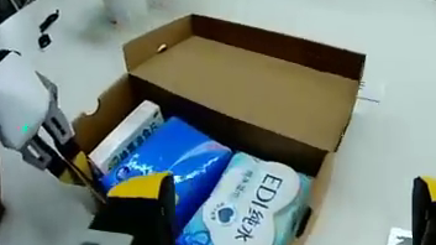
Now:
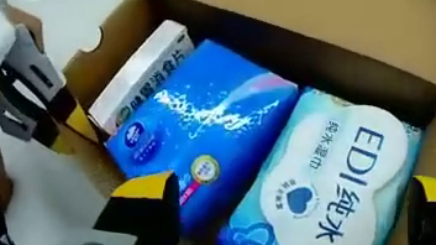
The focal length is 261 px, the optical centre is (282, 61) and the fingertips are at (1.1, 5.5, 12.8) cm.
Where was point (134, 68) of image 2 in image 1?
[122, 131]
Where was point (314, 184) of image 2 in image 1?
[235, 206]
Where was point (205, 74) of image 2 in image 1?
[171, 139]
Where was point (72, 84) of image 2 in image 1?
[77, 135]
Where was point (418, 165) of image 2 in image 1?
[308, 198]
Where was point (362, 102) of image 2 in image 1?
[271, 159]
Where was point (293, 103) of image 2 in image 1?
[227, 160]
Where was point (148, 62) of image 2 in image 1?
[133, 128]
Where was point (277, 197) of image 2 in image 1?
[212, 212]
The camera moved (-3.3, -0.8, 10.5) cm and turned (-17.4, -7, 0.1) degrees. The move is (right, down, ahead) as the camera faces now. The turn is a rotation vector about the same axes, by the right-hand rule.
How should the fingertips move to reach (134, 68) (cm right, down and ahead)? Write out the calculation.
In image 1: (122, 131)
Lens distortion: too large to triangulate
Depth ≈ 19.7 cm
Right of the camera ≈ -12.7 cm
Down from the camera ≈ 0.6 cm
Offset = (right, down, depth) - fingertips = (-12.7, 0.6, 19.7) - (1.1, 5.5, 12.8) = (-13.8, -4.9, 6.9) cm
If I closed now, would that point be between the fingertips? no
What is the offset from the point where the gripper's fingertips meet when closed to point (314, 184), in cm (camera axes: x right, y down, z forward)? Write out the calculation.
In image 1: (235, 206)
Lens distortion: too large to triangulate
Depth ≈ 13.7 cm
Right of the camera ≈ 1.8 cm
Down from the camera ≈ 7.0 cm
Offset = (right, down, depth) - fingertips = (1.8, 7.0, 13.7) - (1.1, 5.5, 12.8) = (0.7, 1.5, 0.9) cm
If I closed now, would that point be between the fingertips? maybe
